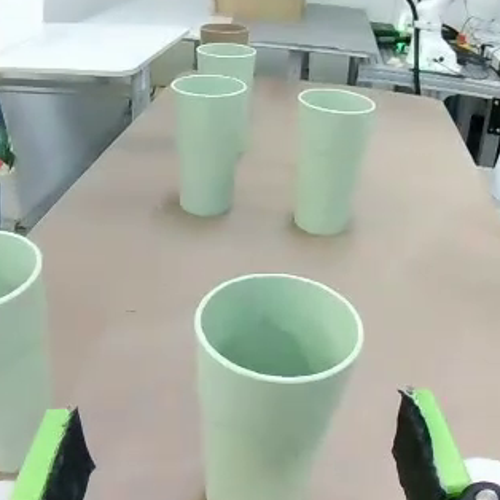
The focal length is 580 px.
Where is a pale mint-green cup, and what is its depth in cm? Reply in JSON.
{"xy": [281, 338], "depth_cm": 33.3}
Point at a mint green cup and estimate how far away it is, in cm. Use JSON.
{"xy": [203, 150], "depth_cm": 65.8}
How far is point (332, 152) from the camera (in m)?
0.605
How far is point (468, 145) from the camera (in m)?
2.429
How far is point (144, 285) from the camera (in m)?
0.598
